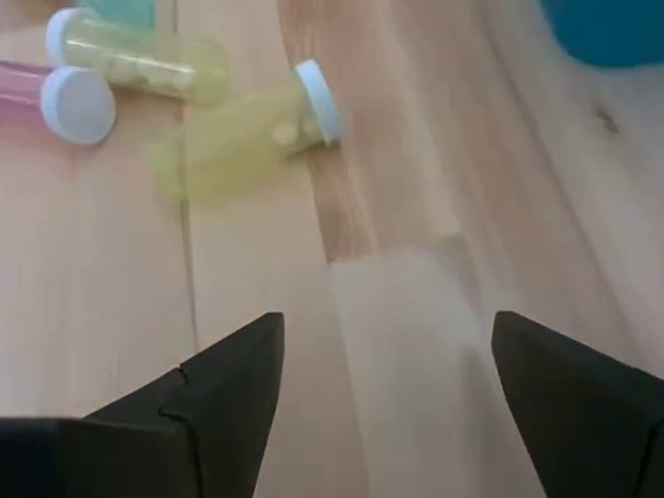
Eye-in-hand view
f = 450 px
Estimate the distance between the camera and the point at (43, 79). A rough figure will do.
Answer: 0.16 m.
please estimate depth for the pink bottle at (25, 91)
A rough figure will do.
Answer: 0.16 m.
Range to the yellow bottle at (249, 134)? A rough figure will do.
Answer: 0.17 m.
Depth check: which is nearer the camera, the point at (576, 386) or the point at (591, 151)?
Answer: The point at (576, 386).
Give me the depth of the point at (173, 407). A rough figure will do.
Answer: 0.06 m.
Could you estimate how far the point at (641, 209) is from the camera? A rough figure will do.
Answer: 0.13 m.
